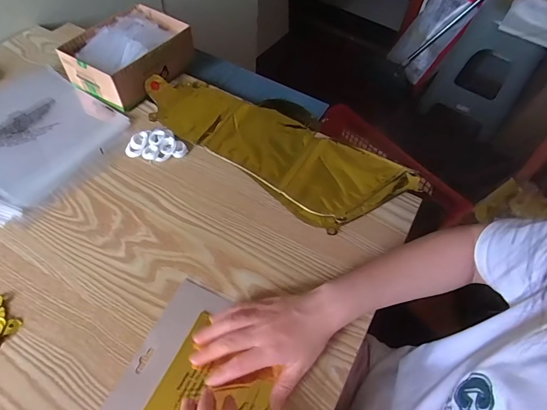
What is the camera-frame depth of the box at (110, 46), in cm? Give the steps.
Opposite edges: (78, 88), (186, 23)
Physical size parallel to the image plane ≈ 21.8 cm
Size in pixels = √((186 − 78)² + (88 − 23)²) = 126 px
Focal length ≈ 360 px
Distance = focal length × physical size / size in pixels = 360 × 21.8 / 126 = 62.3 cm
